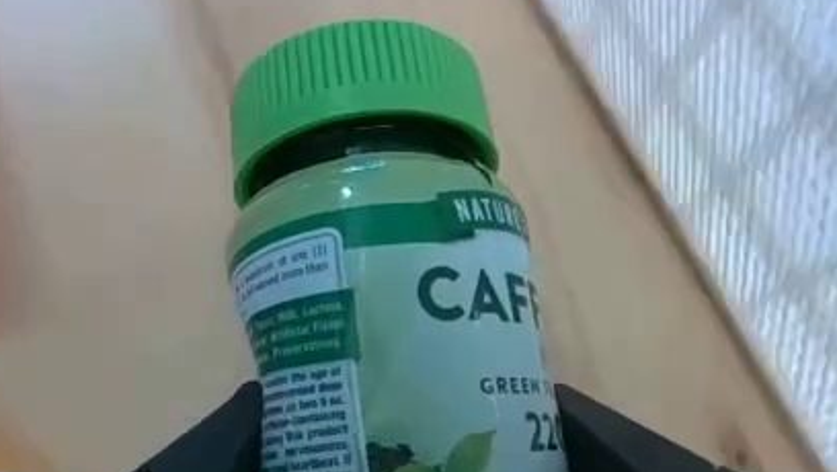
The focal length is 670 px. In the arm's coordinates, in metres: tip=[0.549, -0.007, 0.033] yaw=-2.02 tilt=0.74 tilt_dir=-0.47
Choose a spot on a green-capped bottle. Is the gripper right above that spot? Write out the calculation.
Green-capped bottle: pixel (394, 372)
Spot straight below the gripper: (426, 425)
Offset right in the image ≈ -0.007 m
Offset up in the image ≈ 0.001 m
Image right, in the arm's axes = (cos(yaw), sin(yaw)) = (cos(-2.02), sin(-2.02)) = (-0.434, -0.901)
Image up, in the arm's axes = (-sin(yaw), cos(yaw)) = (0.901, -0.434)
Move = offset right × image right + offset up × image up = -0.007 × (-0.434, -0.901) + 0.001 × (0.901, -0.434) = (0.004, 0.006) m
Goal = tip + move = (0.549, -0.007) + (0.004, 0.006) = (0.553, -0.001) m
Length of the move = √(0.004² + 0.006²) = 0.007 m
Lined up (within 0.02 m)? 0.007 < 0.02, so yes
